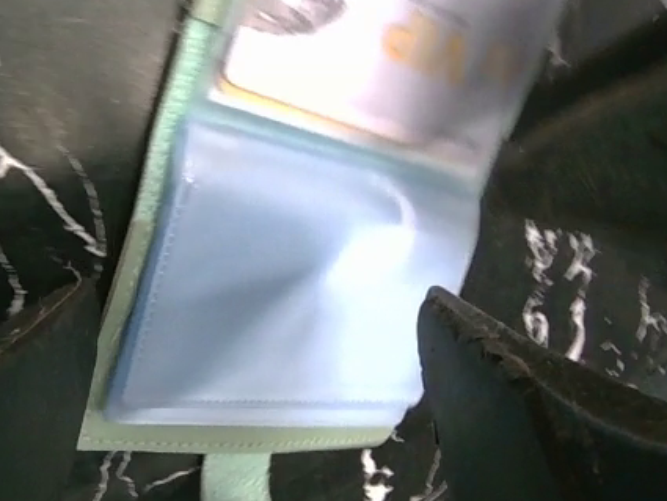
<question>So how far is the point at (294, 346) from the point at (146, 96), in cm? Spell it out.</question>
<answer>eight centimetres</answer>
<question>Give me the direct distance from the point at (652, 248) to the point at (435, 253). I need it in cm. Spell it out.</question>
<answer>six centimetres</answer>
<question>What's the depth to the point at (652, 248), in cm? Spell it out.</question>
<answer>fifteen centimetres</answer>
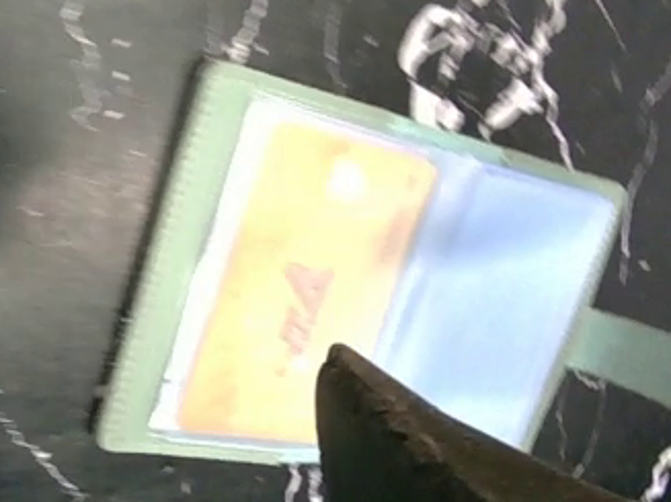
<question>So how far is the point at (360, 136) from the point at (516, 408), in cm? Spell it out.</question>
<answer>thirteen centimetres</answer>
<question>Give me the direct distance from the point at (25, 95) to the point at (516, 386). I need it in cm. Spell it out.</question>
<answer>nineteen centimetres</answer>
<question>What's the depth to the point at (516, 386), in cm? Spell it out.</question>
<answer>thirty-one centimetres</answer>
